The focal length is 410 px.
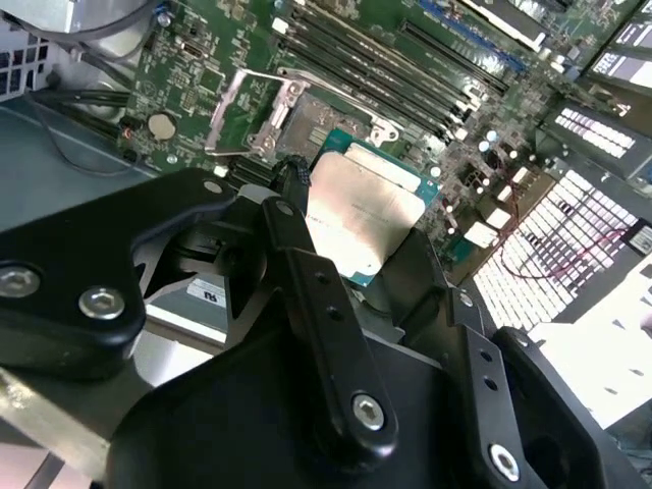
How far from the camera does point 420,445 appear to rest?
0.071 meters

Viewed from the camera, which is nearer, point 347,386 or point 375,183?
point 347,386

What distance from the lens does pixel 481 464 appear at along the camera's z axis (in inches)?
2.58

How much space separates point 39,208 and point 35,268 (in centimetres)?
21.4

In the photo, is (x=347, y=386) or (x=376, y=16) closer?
(x=347, y=386)

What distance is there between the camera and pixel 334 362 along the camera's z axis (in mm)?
69

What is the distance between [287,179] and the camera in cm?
14.0

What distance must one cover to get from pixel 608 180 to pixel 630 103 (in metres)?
0.046

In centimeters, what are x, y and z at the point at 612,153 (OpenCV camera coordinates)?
(16.9, -5.2, 23.4)

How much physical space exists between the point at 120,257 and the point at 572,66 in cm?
26.0

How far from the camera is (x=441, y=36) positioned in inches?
10.95

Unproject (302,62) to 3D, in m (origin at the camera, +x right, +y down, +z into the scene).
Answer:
(-0.016, -0.128, 0.288)

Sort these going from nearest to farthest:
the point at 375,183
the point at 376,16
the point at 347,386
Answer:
the point at 347,386 → the point at 375,183 → the point at 376,16

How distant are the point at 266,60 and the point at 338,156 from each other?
0.185 metres

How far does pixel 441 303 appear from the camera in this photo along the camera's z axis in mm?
123

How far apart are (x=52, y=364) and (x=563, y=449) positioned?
4.02 inches

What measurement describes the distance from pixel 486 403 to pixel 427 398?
0.011 m

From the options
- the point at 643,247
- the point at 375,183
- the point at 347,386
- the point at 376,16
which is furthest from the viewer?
the point at 376,16

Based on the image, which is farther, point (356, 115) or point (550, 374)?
point (356, 115)

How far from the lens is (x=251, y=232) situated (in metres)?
0.108

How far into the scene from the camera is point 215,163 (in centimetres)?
32.7

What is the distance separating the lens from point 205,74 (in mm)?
295

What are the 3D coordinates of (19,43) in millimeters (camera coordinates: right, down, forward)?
(-199, -130, 261)
